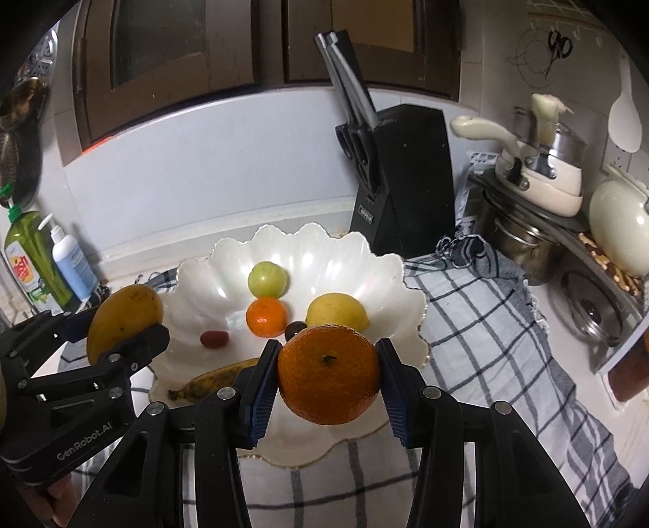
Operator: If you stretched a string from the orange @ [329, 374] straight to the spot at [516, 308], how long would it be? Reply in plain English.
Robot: My estimate is 33.6 cm.
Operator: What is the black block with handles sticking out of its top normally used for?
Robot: Storing kitchen knives
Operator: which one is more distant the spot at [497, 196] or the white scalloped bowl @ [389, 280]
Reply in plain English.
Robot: The farther one is the spot at [497, 196].
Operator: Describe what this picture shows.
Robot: A black gripper holds an orange over a white scalloped bowl of fruit on a checked cloth, with a knife block, bottles and cookware around it on a kitchen counter.
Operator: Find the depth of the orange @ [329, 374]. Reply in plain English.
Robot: Around 8.8 cm.
